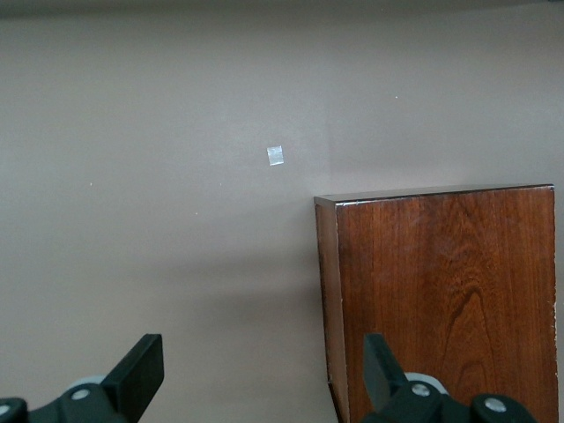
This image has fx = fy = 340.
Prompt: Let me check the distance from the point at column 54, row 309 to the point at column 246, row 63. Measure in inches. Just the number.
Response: 21.1

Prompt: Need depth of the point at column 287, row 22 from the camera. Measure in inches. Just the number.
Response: 22.2

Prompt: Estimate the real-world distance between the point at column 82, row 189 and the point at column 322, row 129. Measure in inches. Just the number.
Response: 16.5

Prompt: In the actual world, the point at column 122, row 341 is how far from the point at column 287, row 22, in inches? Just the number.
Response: 24.2

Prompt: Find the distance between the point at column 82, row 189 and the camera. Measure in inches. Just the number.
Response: 22.5

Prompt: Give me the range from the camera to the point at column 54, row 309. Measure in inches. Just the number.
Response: 23.0

